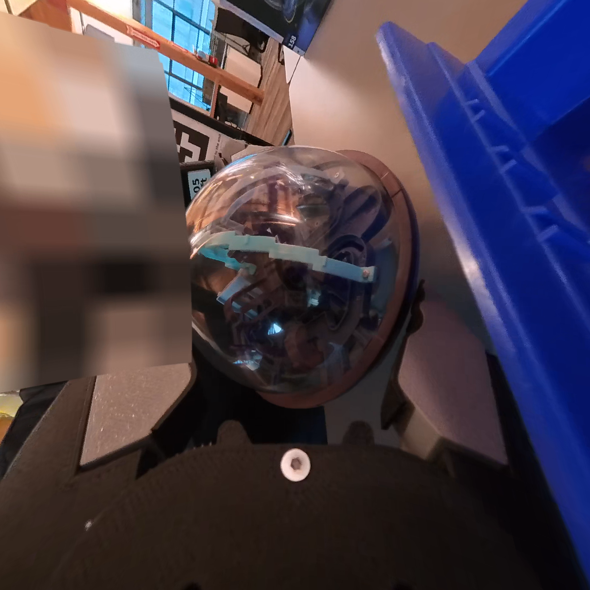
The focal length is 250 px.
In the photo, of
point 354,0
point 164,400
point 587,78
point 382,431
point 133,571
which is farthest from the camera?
point 354,0

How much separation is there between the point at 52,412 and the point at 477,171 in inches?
4.87

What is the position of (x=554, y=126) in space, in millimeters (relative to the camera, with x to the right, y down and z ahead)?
(125, -81, 119)

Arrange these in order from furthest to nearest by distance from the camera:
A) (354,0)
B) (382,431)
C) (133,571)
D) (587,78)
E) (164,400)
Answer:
(354,0) > (382,431) > (587,78) > (164,400) > (133,571)

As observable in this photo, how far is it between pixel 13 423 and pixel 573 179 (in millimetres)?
552

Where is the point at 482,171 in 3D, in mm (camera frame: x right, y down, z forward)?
(49, -32, 64)

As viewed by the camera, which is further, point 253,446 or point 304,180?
point 304,180

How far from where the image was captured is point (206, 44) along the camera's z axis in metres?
4.497

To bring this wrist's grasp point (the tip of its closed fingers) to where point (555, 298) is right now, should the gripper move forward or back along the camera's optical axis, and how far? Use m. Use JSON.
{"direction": "back", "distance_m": 0.103}

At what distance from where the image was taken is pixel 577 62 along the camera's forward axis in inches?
3.99

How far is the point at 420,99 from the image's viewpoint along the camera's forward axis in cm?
7.1

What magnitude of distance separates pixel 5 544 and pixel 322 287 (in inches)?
4.01

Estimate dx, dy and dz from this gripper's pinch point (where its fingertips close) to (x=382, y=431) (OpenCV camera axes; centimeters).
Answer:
(6.5, 11.4, 2.8)

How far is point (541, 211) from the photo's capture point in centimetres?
6.2

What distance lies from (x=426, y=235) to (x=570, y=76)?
0.091 metres

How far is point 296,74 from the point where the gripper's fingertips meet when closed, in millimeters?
570

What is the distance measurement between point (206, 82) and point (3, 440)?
19.578ft

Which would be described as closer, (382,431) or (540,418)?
(540,418)

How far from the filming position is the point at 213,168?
29.5 cm

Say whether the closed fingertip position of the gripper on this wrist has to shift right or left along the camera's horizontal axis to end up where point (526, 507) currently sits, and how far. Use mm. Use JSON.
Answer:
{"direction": "right", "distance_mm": 45}

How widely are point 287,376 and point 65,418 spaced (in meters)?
0.078

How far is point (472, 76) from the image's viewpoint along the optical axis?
9.7cm

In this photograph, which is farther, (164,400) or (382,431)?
(382,431)

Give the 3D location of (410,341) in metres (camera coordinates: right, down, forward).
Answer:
(0.040, 0.016, 0.086)

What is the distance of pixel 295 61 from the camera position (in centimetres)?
53.3

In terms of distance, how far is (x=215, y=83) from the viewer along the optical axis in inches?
164.63

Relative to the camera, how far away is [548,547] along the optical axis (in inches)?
1.70
